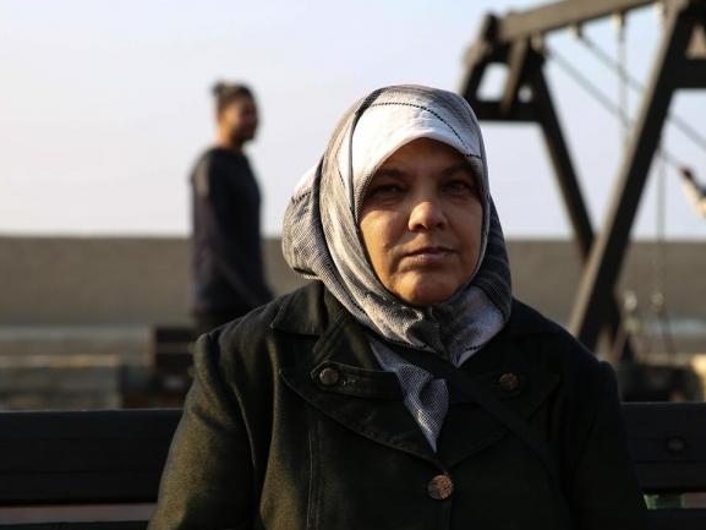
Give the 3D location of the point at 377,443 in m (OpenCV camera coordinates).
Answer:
(0.03, 0.23, 2.39)

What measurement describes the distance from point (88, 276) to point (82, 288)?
5.0 inches

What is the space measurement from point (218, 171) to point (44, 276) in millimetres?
10114

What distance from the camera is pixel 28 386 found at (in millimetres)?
10717

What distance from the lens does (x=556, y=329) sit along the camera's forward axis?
2529mm

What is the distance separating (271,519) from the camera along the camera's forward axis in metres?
2.38

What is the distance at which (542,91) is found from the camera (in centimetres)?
843

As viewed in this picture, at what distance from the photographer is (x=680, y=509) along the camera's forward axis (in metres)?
2.90

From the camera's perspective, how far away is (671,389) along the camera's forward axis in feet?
26.9

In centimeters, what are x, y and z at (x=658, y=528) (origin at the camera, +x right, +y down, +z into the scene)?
(48, 41, 285)

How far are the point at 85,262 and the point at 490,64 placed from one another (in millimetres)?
9154

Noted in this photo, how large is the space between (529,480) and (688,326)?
14.9 meters

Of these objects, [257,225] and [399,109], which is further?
[257,225]

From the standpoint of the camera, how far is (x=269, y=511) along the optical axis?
2380mm

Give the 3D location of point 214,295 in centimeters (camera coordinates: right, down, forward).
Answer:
(-56, 12, 753)

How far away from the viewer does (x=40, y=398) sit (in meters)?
10.7

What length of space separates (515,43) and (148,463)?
5774 millimetres

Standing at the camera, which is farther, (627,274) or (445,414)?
(627,274)

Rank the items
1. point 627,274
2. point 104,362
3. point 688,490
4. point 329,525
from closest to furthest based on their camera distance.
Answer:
point 329,525 < point 688,490 < point 104,362 < point 627,274

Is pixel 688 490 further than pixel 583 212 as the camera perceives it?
No

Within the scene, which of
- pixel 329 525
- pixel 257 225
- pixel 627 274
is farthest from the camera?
pixel 627 274

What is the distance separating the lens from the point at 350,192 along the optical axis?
2.39m

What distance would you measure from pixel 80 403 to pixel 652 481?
26.2 ft
